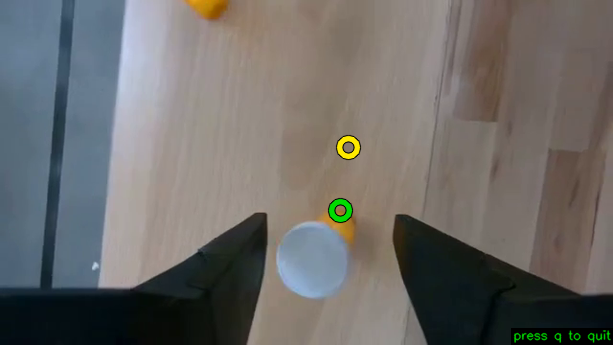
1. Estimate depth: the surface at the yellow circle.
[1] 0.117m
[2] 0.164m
[2] 0.164m
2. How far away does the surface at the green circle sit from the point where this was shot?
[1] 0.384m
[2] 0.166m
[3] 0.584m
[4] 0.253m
[2] 0.166m
